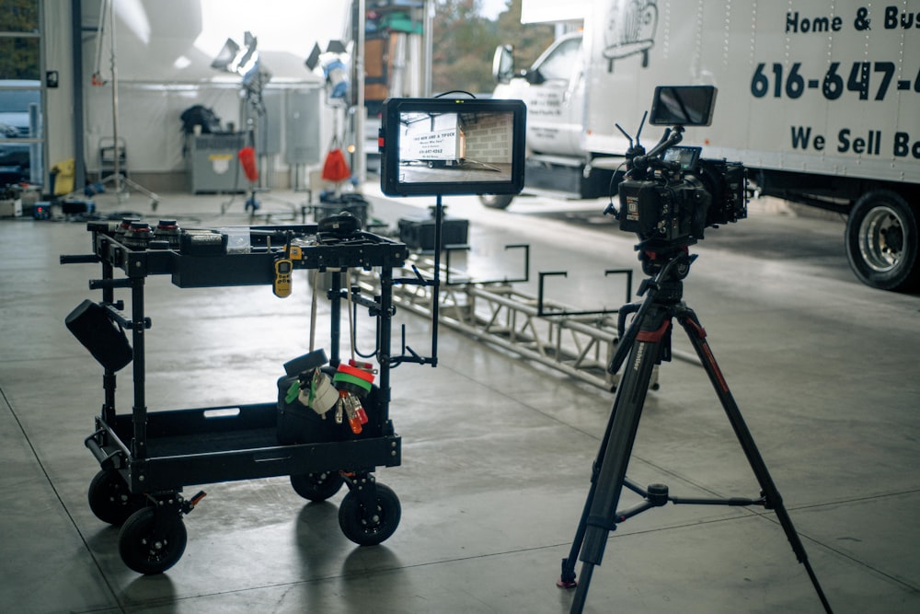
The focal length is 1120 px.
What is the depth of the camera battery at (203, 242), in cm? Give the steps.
Edge pixels: (180, 242), (227, 242)
True size ≈ 17.7 cm
Size in pixels = 227 − 180 = 47 px
Distance from the camera = focal length × true size ÷ size in pixels = 1120 × 17.7 ÷ 47 = 421.8 cm
